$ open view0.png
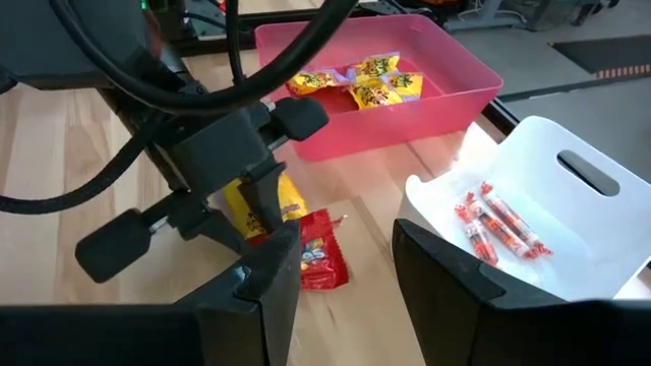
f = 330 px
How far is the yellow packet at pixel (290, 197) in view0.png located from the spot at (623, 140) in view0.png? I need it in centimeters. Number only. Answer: 238.9
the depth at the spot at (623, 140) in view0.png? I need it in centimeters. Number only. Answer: 189.5
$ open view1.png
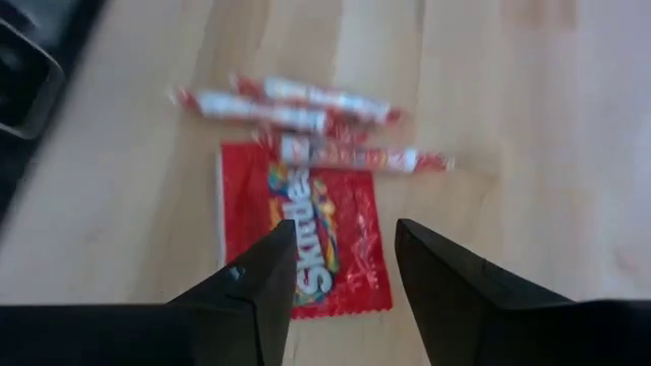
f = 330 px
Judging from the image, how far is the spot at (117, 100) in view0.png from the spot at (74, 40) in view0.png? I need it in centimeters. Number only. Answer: 7.9
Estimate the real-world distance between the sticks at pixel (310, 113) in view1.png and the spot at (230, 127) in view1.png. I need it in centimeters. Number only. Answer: 4.3
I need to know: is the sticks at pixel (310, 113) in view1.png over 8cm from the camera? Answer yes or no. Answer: Yes
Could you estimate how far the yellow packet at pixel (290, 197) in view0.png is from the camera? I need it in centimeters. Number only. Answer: 30.6
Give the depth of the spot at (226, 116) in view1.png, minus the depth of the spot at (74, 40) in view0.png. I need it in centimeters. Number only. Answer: 3.7
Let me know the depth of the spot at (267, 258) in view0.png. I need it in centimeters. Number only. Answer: 7.7
